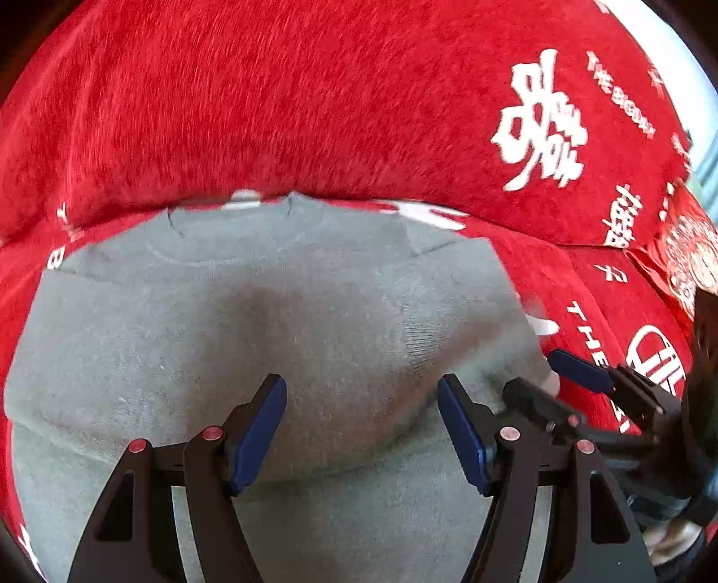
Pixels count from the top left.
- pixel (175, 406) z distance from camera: 4 inches.
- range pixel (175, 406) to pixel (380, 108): 10 inches.
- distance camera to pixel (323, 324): 6 inches.
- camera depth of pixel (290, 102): 7 inches.
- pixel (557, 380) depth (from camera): 7 inches.
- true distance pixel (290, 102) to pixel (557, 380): 13 inches.
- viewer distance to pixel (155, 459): 2 inches.
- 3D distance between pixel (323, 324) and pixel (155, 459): 5 inches.
